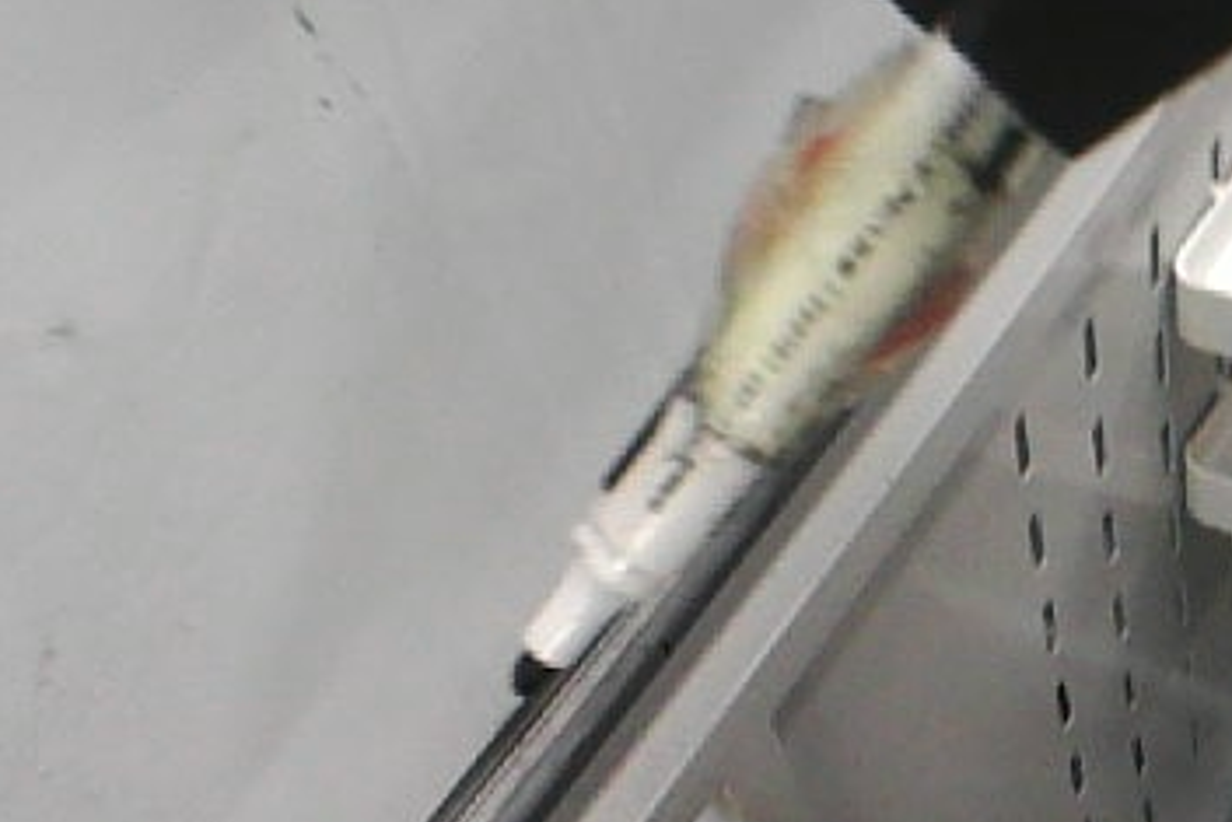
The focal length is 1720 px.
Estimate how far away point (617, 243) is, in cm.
30.3
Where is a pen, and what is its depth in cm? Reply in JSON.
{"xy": [873, 201], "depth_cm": 18.1}
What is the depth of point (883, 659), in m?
0.46
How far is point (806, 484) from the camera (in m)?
0.40
